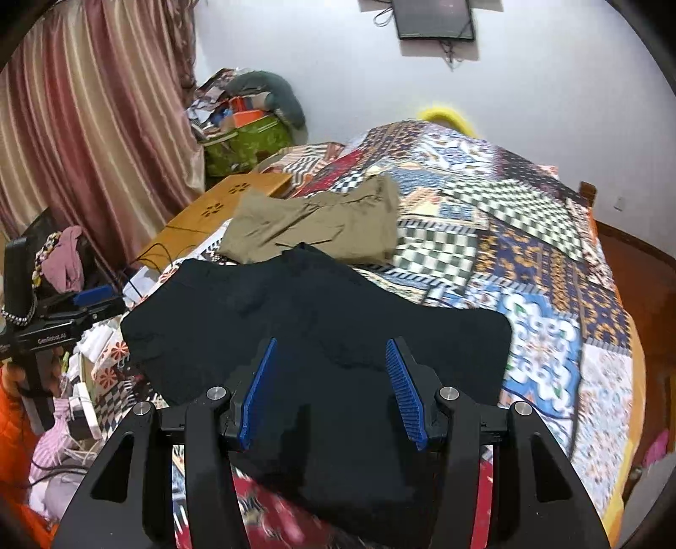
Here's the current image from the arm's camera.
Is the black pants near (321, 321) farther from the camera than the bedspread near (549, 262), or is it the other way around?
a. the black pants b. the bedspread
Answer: b. the bedspread
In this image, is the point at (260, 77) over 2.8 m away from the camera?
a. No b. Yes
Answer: a. No
